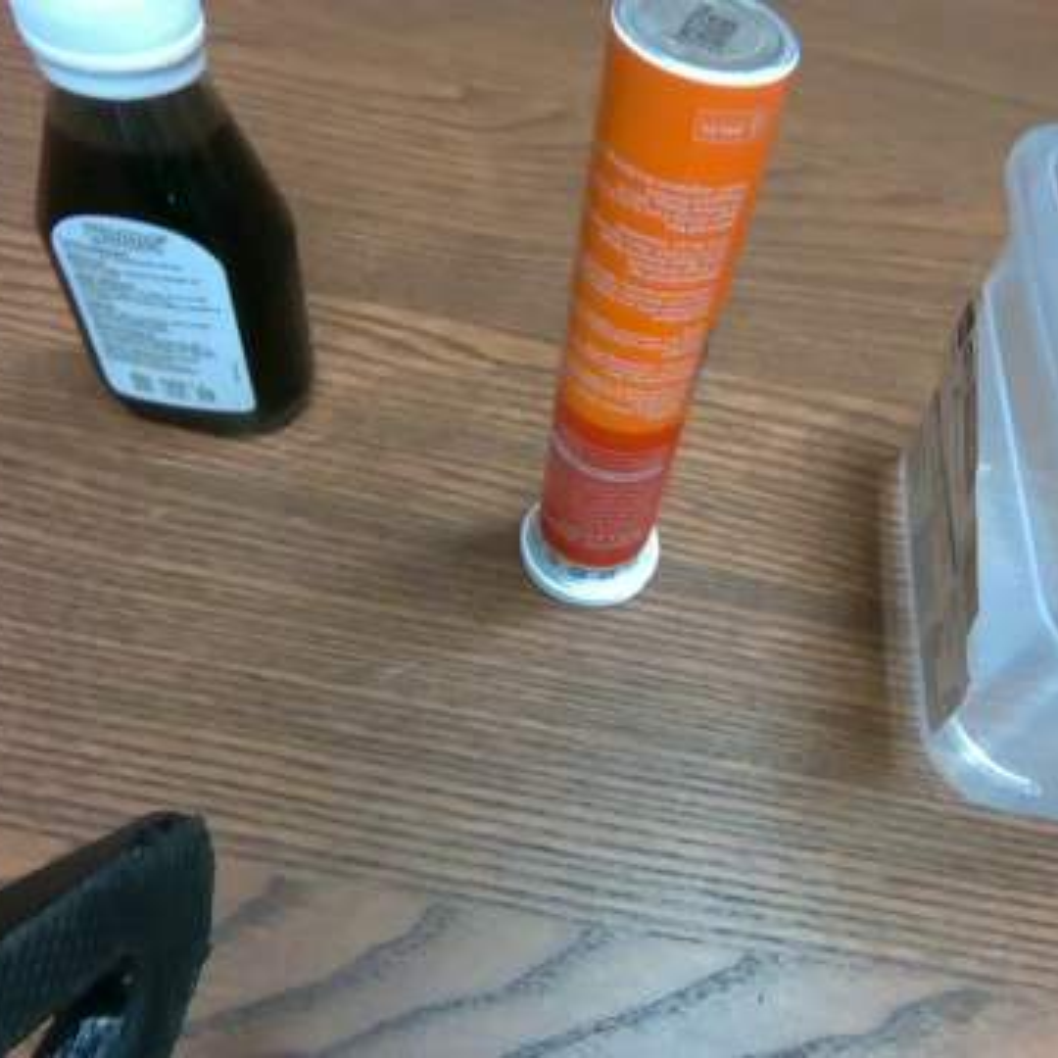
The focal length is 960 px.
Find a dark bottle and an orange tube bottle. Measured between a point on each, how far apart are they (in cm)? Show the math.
Dark bottle: pixel (163, 216), depth ≈ 18.8 cm
Orange tube bottle: pixel (703, 57), depth ≈ 12.9 cm
Gap across the image ≈ 10.5 cm
Depth gap = 18.8 − 12.9 = 5.9 cm
Straight-line distance = √(gap across the image² + depth gap²) = √(10.5² + 5.9²) = 12.0 cm
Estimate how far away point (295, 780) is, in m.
0.198
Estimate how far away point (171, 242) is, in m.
0.193
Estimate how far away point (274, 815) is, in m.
0.193
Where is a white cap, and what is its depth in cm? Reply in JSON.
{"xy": [116, 48], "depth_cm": 16.3}
